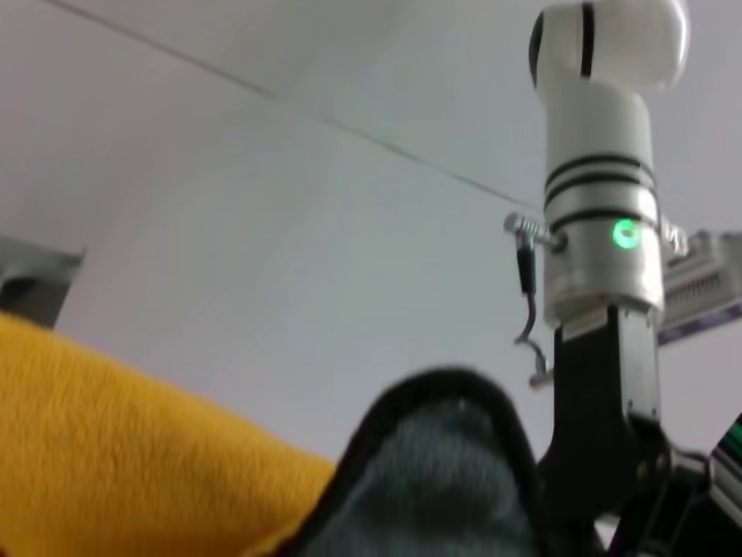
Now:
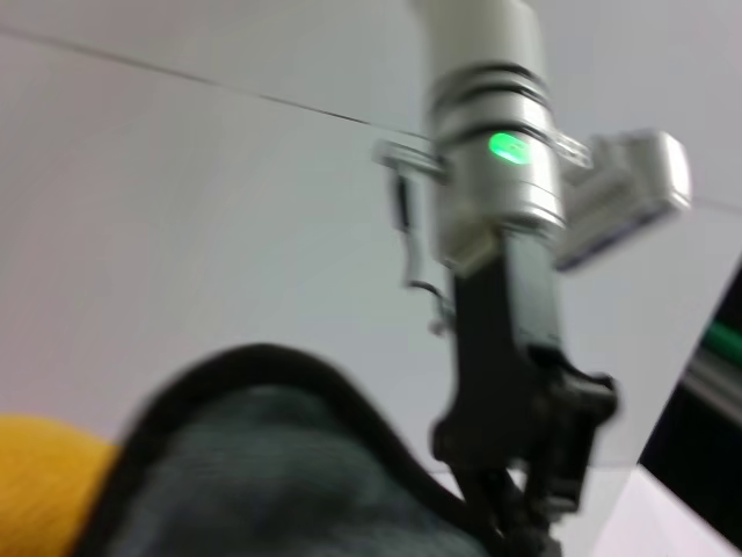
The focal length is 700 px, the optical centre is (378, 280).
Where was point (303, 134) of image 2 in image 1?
[401, 169]
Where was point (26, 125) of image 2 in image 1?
[163, 107]
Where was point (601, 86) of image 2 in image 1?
[685, 188]
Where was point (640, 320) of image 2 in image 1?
[671, 419]
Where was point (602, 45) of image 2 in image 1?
[695, 151]
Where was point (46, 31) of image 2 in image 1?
[204, 30]
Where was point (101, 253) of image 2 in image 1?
[195, 235]
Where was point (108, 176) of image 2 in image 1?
[220, 168]
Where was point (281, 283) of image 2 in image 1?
[344, 300]
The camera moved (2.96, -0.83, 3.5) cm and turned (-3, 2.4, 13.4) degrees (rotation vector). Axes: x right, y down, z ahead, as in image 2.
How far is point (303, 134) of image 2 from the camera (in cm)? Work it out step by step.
Same point in image 1: (401, 169)
Lens distortion: small
With the camera's turn undone = (401, 169) rotated by (3, -2.4, -13.4) degrees = (341, 132)
Parallax in x = 341 − 303 = 38 px
Pixels from centre = 341 − 378 = -37 px
Depth = (focal length × move right − pixels from centre × move ahead) ÷ parallax = (700 × 2.96 − (-37) × 3.5) ÷ 38 = (2072 − (-129.5)) ÷ 38 = 2201.5 ÷ 38 = 57.9 cm
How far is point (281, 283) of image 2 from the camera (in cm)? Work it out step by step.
Same point in image 1: (344, 300)
Lens distortion: small
With the camera's turn undone = (344, 300) rotated by (3, -2.4, -13.4) degrees = (316, 274)
Parallax in x = 316 − 281 = 35 px
Pixels from centre = 316 − 378 = -62 px
Depth = (focal length × move right − pixels from centre × move ahead) ÷ parallax = (700 × 2.96 − (-62) × 3.5) ÷ 35 = (2072 − (-217)) ÷ 35 = 2289 ÷ 35 = 65.4 cm
